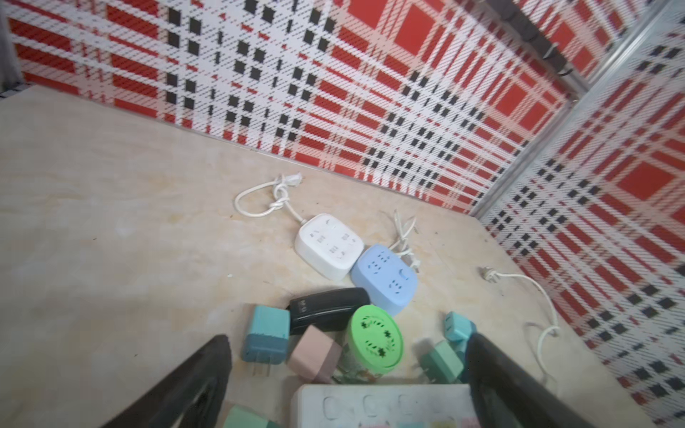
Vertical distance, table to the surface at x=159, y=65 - 8.1 cm
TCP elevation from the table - 18.8 cm
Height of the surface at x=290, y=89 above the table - 13.0 cm
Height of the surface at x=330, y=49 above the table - 23.2 cm
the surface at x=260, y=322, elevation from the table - 2.7 cm
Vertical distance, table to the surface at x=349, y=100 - 15.9 cm
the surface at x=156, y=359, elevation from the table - 0.0 cm
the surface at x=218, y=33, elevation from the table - 17.0 cm
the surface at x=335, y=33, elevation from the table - 26.1 cm
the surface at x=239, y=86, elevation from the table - 9.6 cm
